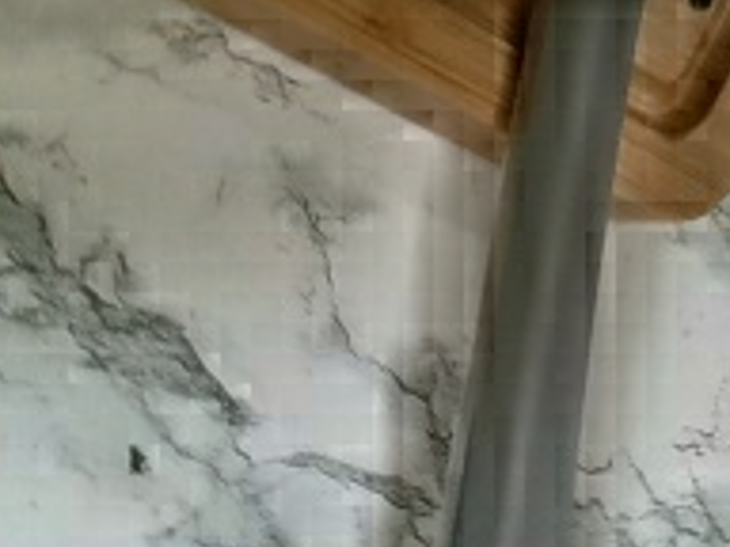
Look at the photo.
Measure the point at (28, 210) to the point at (176, 5), straight line. Measure in cm. Answer: 3.9 centimeters.
Find the distance between the point at (545, 222) and the camera. Measure in cm. Answer: 18.1 centimeters.
distance from camera to the point at (332, 210)? Measure in cm. Answer: 20.4 centimeters.
